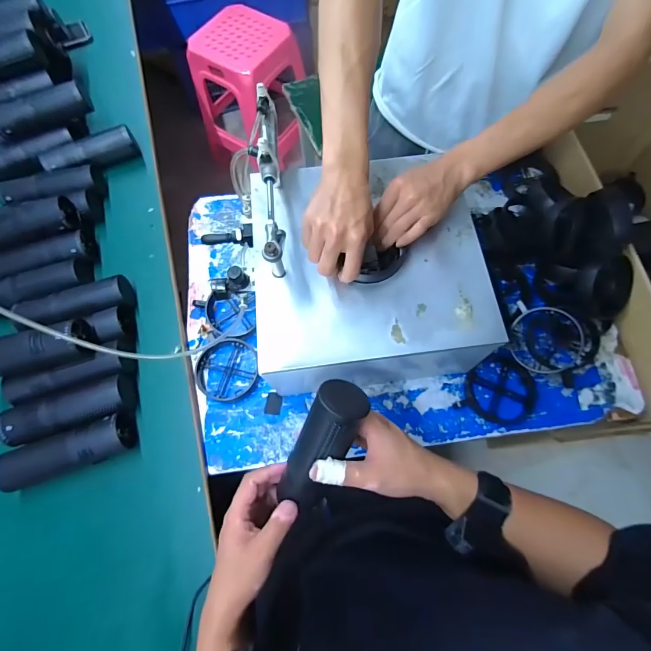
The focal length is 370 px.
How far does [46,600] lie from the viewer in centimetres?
51.2

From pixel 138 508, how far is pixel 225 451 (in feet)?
0.444

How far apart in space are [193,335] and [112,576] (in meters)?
0.350

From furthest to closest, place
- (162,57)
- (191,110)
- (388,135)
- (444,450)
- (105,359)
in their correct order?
(191,110)
(162,57)
(444,450)
(388,135)
(105,359)

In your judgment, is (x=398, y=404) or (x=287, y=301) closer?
(x=287, y=301)

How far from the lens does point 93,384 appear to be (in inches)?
21.74

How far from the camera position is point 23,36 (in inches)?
27.00

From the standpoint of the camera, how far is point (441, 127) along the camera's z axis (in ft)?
2.113

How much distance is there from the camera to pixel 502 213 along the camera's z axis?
61.3cm

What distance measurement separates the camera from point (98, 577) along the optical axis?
0.521m

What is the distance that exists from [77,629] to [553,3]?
1019mm

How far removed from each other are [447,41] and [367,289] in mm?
394

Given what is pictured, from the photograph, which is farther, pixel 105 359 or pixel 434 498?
pixel 105 359

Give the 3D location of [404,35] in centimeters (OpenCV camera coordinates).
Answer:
(12.5, -46.0, 58.0)

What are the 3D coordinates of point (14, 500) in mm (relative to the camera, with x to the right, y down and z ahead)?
(-434, 245, 545)

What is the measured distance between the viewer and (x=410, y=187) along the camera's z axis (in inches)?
17.84

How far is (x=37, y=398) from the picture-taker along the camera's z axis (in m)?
0.542

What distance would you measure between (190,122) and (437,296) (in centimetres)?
182.4

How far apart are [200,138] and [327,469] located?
1941 millimetres

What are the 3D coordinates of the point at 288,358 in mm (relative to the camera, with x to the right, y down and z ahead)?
(-44, 40, 454)

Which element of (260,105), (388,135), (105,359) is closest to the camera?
(260,105)

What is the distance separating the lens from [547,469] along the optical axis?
49.80 inches
